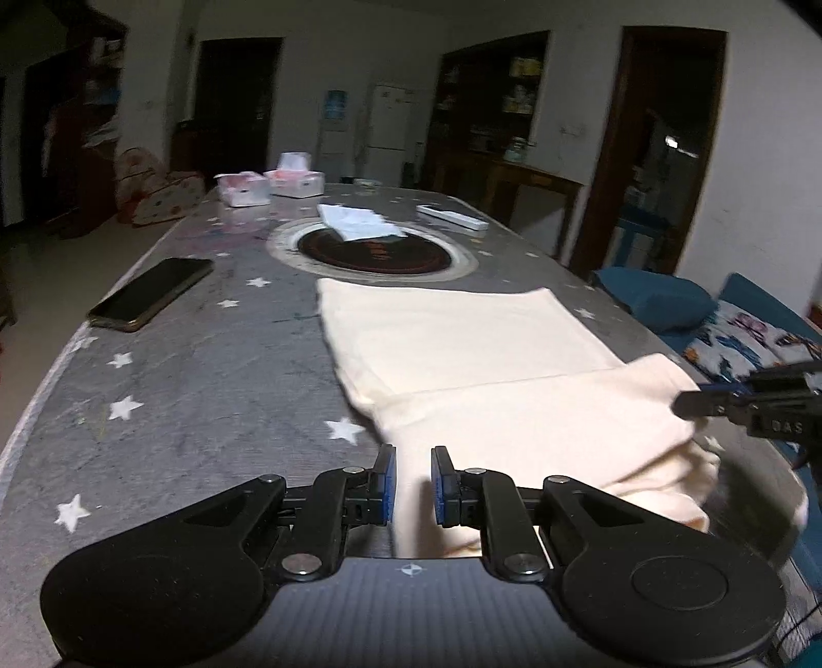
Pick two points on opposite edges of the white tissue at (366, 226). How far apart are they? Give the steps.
Physical size ~ 14.3 cm
Opposite edges: (322, 220), (403, 231)
Apparent size = sqrt((403 - 322)**2 + (231 - 220)**2) = 82 px
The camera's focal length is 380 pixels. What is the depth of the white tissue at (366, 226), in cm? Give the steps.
Depth = focal length * physical size / apparent size = 380 * 14.3 / 82 = 66.3 cm
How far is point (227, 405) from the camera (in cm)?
23.0
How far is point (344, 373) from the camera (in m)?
0.265
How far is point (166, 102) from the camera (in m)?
2.545
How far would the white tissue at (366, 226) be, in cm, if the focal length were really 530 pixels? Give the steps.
Depth = focal length * physical size / apparent size = 530 * 14.3 / 82 = 92.4 cm
